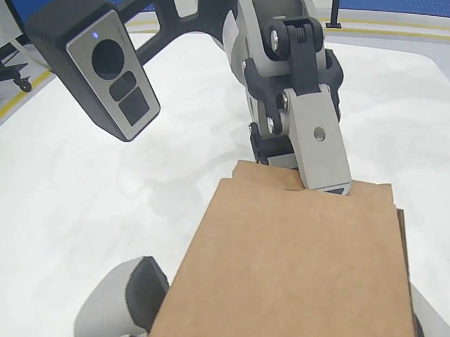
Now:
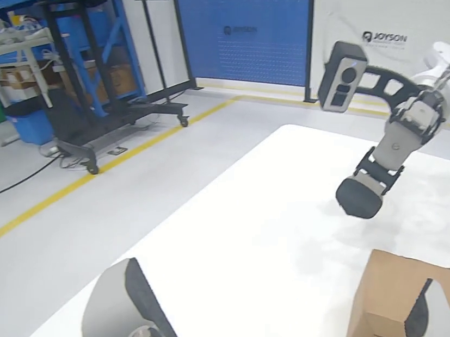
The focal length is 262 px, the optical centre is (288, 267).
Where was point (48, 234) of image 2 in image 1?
out of view
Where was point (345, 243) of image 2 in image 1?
[204, 182]
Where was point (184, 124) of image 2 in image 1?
[26, 88]
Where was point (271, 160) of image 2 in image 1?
hidden
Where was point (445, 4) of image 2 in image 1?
out of view
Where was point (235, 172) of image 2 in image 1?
[22, 118]
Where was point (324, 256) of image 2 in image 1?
[169, 214]
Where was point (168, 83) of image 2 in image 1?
out of view
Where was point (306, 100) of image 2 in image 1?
hidden
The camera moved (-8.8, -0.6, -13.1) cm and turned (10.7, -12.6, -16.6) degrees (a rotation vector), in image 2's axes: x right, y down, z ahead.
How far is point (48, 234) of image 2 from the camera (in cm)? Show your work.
In image 1: out of view, so can't triangulate
Depth ≈ 129.8 cm
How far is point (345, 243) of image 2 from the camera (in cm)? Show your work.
In image 1: (204, 182)
Lens distortion: small
Without the rotation = (204, 182) rotated by (-10.7, 12.6, 16.6) degrees = (284, 224)
Shift in x = 284 - 345 = -61 px
Pixels from centre = 284 - 288 = -4 px
Depth = (focal length * move right - pixels from centre * move ahead) / shift = (262 * (-8.8) - (-4) * (-13.1)) / (-61) = (-2305.6 - 52.4) / (-61) = -2358 / (-61) = 38.7 cm
